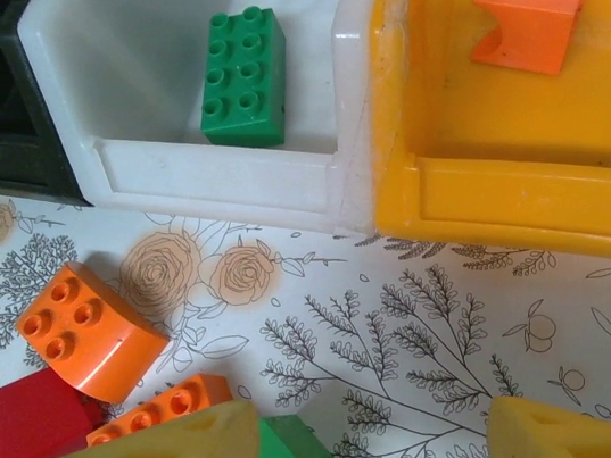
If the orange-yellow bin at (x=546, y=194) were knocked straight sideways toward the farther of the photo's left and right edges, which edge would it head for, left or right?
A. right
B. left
B. left
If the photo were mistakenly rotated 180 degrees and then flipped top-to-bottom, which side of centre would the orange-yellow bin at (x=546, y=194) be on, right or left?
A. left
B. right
A. left
